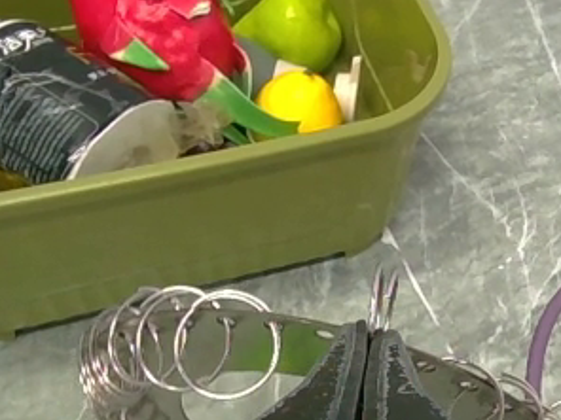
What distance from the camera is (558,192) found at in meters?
0.604

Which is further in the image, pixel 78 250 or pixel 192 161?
pixel 78 250

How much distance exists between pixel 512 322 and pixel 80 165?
31.5 centimetres

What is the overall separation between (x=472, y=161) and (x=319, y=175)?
226mm

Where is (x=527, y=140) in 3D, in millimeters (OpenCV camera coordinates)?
(220, -62, 640)

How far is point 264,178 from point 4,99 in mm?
148

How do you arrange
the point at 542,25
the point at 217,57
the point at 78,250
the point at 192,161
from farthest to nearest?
the point at 542,25, the point at 217,57, the point at 78,250, the point at 192,161

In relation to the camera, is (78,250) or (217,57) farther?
(217,57)

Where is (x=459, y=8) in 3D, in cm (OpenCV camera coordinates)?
(18.4, -20.7, 75.3)

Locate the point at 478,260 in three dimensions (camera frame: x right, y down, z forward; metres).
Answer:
(0.155, 0.039, 0.565)

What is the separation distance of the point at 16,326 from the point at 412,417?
1.546 feet

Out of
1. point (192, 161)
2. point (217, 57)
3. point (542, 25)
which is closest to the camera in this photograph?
point (192, 161)

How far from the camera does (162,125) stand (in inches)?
18.41

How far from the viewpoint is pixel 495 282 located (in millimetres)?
551

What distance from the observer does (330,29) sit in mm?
622

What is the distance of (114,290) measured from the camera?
51.4 cm

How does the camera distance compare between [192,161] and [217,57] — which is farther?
[217,57]

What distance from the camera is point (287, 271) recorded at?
1.851ft

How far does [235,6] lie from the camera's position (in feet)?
2.151

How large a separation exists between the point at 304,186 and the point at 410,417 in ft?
1.212

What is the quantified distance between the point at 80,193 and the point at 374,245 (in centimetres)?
24.7

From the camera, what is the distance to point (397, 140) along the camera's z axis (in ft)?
1.487

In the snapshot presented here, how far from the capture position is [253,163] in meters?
0.416
